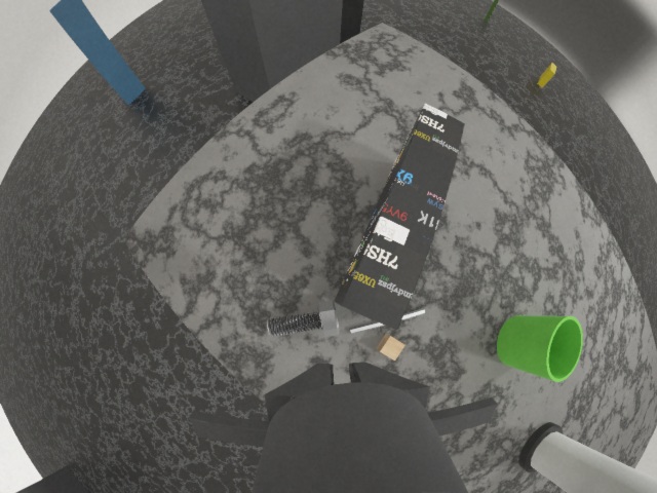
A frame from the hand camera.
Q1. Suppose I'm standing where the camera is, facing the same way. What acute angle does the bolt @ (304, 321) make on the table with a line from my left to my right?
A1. 10 degrees

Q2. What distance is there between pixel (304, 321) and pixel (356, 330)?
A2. 5.6 centimetres

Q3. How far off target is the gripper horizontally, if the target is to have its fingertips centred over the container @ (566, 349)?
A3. 24.4 centimetres

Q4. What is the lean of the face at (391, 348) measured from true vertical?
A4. 90 degrees

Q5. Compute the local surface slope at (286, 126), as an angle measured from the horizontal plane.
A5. 0 degrees

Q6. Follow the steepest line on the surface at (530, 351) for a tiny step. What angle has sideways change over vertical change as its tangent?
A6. 1 degree

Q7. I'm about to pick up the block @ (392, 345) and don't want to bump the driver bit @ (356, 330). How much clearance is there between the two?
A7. 0.9 centimetres

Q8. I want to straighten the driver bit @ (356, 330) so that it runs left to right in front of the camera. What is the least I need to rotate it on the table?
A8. 13 degrees

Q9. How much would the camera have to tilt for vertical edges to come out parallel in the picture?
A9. 79 degrees

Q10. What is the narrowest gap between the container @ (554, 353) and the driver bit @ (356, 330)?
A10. 11.4 centimetres

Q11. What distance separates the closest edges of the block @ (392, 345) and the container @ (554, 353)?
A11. 13.5 centimetres

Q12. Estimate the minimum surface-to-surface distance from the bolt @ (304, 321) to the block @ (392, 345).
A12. 4.6 centimetres

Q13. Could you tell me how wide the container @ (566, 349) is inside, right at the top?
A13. 6.4 centimetres

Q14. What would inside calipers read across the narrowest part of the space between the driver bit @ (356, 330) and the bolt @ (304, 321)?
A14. 1.3 centimetres

